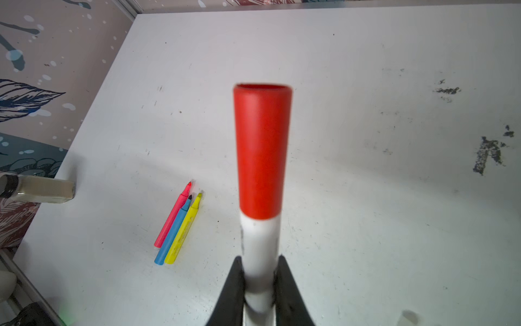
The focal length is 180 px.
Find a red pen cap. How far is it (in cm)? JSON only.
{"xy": [263, 102], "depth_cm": 4.5}
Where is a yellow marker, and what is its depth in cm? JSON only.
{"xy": [192, 211], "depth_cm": 31.8}
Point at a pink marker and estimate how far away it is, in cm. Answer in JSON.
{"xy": [183, 196], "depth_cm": 33.1}
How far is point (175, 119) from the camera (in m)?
0.402
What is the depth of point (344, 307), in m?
0.230
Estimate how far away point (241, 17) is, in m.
0.419
